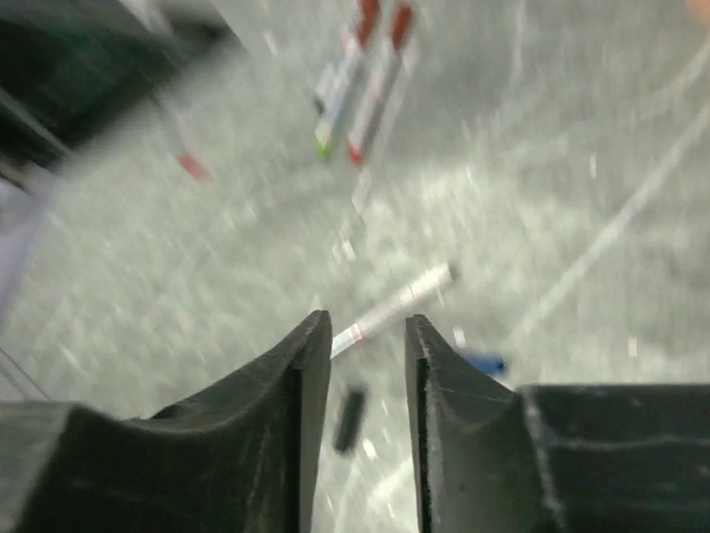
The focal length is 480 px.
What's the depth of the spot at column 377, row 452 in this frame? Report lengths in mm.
It's roughly 309 millimeters from the lens.
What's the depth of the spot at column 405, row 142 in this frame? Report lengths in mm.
It's roughly 360 millimeters from the lens.
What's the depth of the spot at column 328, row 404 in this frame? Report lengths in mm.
It's roughly 340 millimeters from the lens.
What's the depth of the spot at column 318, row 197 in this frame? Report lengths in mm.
It's roughly 396 millimeters from the lens.
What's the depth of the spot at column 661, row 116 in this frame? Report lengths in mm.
It's roughly 262 millimeters from the lens.
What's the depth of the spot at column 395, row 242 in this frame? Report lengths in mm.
It's roughly 343 millimeters from the lens.
